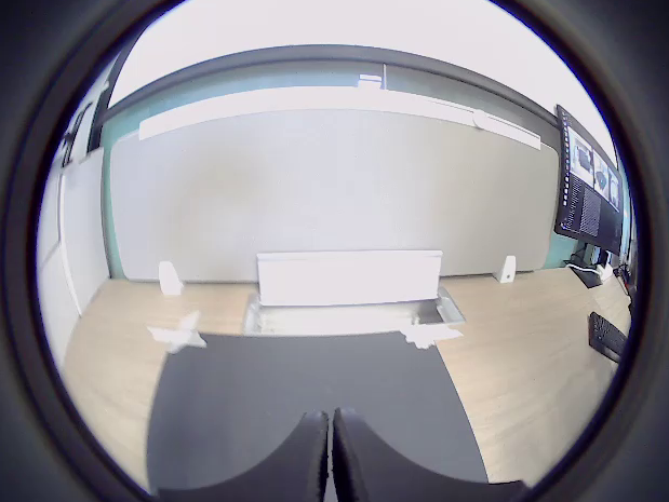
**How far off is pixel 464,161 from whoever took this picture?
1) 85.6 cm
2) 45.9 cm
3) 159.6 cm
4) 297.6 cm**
2

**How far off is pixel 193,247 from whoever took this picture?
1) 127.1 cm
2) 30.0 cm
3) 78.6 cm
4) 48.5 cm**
4

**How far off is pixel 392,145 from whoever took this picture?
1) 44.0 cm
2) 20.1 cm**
1

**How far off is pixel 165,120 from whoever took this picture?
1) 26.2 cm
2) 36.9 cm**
2

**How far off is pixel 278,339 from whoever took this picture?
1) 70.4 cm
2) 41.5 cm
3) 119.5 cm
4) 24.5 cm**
2

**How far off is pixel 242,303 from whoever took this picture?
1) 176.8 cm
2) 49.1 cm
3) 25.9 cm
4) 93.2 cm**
2

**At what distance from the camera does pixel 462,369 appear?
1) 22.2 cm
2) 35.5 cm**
2

